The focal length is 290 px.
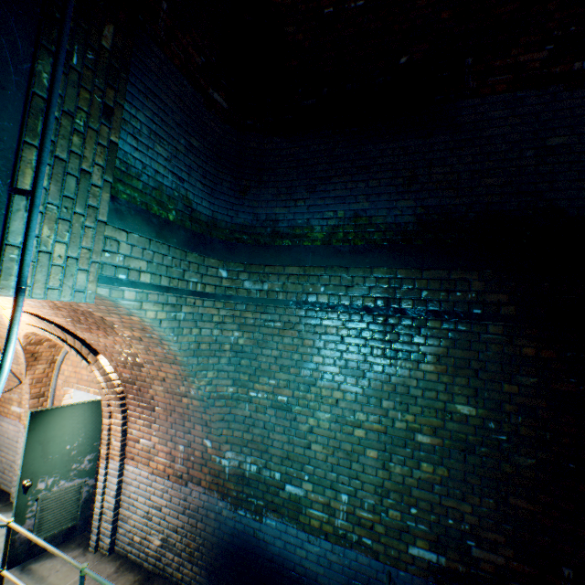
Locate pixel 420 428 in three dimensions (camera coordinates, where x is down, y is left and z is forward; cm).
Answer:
(144, -137, 311)

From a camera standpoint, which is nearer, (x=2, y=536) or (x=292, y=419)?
(x=292, y=419)

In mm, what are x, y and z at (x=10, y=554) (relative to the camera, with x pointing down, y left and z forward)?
(3571, 3845, 3988)

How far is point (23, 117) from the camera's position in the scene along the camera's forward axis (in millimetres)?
1577

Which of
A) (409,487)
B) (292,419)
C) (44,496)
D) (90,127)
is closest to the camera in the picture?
(90,127)

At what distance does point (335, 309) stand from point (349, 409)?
3.83 ft

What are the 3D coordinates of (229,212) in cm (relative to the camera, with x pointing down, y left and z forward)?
(-110, 86, 402)

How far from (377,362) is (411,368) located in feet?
1.18

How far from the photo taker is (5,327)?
5.10 metres

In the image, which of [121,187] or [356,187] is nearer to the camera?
[121,187]

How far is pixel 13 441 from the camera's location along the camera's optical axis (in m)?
5.63

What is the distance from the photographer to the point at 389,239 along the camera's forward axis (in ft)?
11.3

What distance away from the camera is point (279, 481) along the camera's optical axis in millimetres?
3619

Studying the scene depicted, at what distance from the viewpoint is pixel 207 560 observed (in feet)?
12.7

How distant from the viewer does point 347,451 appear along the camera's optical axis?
11.0 feet

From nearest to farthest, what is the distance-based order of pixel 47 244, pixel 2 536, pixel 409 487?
pixel 47 244
pixel 409 487
pixel 2 536

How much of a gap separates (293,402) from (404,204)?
9.00ft

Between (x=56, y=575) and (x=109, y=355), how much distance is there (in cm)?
300

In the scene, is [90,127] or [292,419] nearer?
[90,127]

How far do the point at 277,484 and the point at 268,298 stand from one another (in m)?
2.33

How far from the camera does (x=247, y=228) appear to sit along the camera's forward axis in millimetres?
4078

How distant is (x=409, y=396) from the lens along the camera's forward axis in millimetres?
3182

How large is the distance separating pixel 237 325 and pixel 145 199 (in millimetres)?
1873
